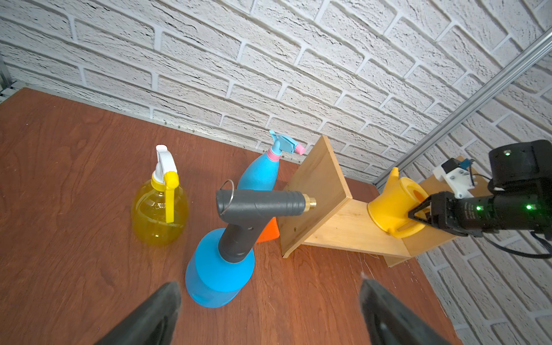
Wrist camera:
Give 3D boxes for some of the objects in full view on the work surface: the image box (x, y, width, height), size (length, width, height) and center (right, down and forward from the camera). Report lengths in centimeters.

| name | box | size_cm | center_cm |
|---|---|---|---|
| yellow spray bottle | [131, 145, 58, 101] | [7.7, 5.9, 19.2] | [-17.6, 4.6, 29.2] |

